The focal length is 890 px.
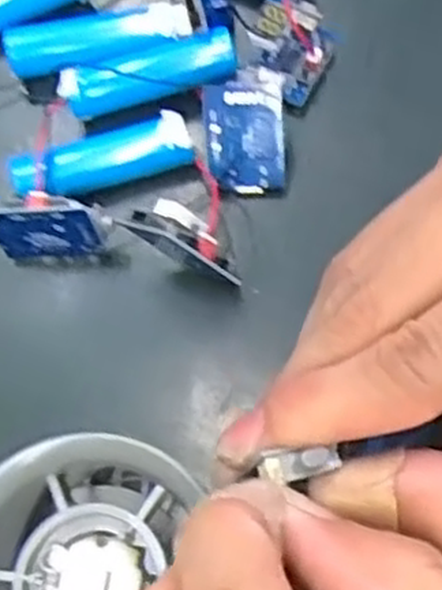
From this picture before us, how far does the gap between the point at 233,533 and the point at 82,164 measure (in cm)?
13.9

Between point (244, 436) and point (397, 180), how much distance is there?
11.7 centimetres

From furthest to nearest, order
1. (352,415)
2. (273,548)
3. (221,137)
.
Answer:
1. (221,137)
2. (352,415)
3. (273,548)

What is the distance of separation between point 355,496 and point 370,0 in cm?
16.3

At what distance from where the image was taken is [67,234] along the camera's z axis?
0.243 meters

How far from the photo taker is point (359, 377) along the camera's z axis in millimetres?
168

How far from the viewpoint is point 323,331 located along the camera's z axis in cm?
17.9

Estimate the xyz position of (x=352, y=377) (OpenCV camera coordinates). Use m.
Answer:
(0.025, 0.016, 0.169)

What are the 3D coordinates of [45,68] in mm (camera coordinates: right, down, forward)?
(-52, -67, 266)

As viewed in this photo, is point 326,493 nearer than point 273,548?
No

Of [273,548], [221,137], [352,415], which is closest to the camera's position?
[273,548]

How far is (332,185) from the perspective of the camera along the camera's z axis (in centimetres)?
26.5

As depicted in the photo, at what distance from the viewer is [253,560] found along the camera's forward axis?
0.463 feet

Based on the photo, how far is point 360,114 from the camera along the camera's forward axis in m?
0.266

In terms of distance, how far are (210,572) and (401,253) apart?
72 millimetres

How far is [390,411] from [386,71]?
0.136 meters

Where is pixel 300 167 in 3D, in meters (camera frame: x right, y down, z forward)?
(0.024, -0.038, 0.265)

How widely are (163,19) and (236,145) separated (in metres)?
0.046

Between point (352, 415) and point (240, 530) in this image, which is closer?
point (240, 530)

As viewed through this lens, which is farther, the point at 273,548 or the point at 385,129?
the point at 385,129

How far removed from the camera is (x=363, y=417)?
167 millimetres

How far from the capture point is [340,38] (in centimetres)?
26.8

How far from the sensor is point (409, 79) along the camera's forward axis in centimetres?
26.5
